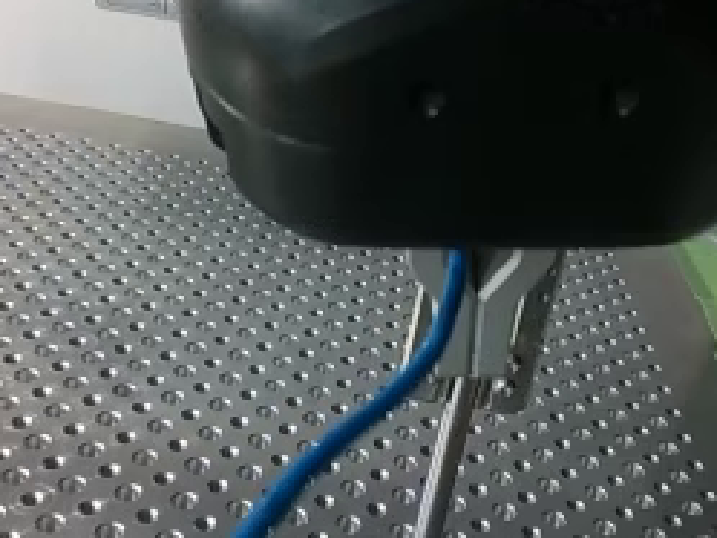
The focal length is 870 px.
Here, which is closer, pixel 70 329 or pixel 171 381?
pixel 171 381

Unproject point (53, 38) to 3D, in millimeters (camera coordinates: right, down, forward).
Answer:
(-370, -279, 1106)

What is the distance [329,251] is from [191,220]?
85mm

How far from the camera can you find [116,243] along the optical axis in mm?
490

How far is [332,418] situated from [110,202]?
0.236 meters

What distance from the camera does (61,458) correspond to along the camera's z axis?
1.083 feet

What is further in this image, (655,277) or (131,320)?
(655,277)

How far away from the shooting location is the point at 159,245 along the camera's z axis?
0.493 meters

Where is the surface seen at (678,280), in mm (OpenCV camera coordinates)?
(206, 7, 556)

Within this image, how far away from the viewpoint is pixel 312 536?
0.311 metres

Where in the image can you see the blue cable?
(303,467)

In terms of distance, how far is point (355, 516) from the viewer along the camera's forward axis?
12.65 inches

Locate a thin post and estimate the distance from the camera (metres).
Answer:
(430, 525), 0.233 metres

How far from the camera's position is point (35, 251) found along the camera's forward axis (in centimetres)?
46.8

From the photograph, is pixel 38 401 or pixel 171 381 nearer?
pixel 38 401

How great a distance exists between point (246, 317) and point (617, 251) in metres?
0.275

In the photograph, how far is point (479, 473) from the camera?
1.157ft

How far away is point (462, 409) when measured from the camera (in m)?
0.213

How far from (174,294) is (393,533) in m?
0.186
